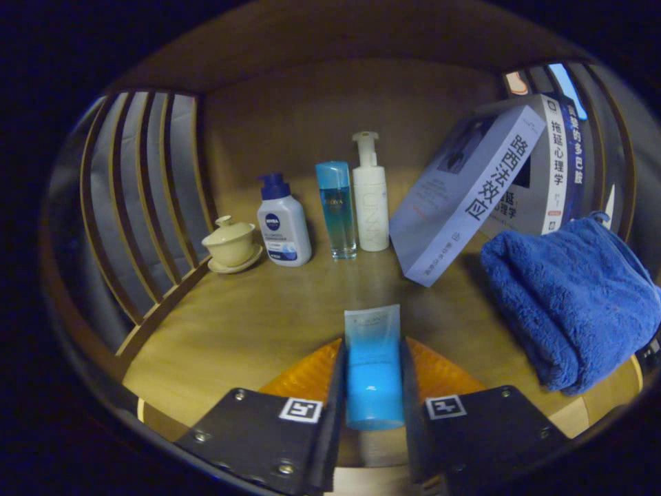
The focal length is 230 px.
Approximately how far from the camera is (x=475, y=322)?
6.21 inches

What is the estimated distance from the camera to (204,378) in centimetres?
14.2

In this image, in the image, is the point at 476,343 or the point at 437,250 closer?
the point at 476,343

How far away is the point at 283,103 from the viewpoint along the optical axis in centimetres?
28.3

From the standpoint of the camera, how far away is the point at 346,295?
9.36 inches

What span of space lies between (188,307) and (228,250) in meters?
0.109

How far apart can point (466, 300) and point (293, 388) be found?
0.606ft

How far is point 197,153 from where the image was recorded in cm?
31.2

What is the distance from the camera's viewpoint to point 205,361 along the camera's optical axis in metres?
0.162

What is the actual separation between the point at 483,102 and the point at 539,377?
43.4cm

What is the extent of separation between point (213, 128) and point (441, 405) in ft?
1.551

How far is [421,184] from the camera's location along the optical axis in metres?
0.291

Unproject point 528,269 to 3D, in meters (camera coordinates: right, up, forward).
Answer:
(0.142, -0.017, 0.117)

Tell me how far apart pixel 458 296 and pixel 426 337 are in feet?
0.232

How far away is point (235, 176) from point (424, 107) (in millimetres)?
331

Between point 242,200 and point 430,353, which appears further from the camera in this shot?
point 242,200

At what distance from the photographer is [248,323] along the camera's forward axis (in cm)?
21.3

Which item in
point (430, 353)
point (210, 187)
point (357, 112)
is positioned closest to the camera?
point (430, 353)

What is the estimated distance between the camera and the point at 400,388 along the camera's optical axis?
94 millimetres

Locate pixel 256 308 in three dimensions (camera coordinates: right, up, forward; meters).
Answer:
(-0.085, -0.076, 0.236)

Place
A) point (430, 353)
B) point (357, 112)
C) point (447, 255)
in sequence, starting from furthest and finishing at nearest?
1. point (357, 112)
2. point (447, 255)
3. point (430, 353)

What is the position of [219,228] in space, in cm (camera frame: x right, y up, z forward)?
(-17.0, 3.5, 31.4)

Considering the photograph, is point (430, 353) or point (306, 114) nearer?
point (430, 353)
